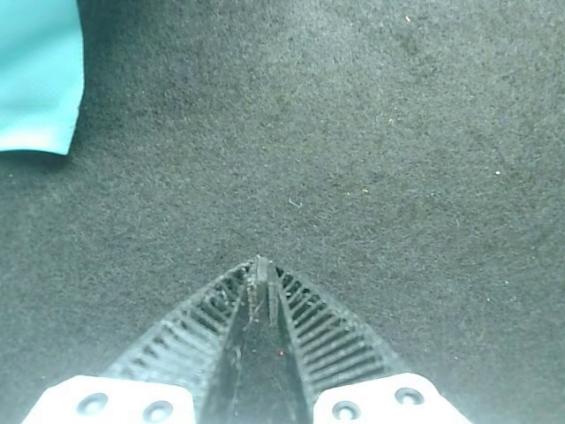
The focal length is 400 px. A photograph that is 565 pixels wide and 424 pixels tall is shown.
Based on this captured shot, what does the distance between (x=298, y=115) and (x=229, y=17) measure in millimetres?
47

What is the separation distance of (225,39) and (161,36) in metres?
0.026

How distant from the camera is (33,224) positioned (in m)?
0.159

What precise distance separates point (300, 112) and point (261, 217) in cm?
4.3

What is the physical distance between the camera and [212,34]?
0.157 metres

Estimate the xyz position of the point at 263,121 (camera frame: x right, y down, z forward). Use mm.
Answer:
(-5, -32, 153)

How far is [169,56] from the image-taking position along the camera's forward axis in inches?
6.21

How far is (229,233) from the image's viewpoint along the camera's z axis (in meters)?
0.152

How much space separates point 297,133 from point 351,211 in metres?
0.036

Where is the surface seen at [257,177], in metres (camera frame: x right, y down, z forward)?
(-0.008, -0.011, 0.154)

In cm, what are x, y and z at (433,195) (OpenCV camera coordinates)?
(5.7, -0.4, 14.8)

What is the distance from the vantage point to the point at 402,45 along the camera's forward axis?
0.152 meters

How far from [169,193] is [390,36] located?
0.103 metres

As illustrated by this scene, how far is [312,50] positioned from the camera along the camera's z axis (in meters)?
0.153

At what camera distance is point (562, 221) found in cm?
14.6

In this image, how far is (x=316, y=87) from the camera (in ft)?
0.500

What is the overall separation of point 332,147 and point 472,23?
0.234 ft

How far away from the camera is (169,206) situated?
0.506 feet
